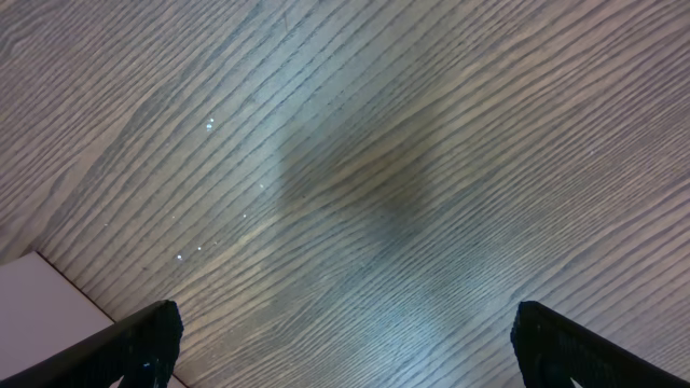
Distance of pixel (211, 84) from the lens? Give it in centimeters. Approx. 24.5 centimeters.
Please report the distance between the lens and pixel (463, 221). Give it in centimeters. Approx. 26.7 centimeters.
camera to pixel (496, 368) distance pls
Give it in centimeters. Approx. 29.3 centimeters.
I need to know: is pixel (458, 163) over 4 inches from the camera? Yes.
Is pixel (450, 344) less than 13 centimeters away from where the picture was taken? No.
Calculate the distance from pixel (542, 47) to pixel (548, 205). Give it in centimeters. Approx. 11.4 centimeters.
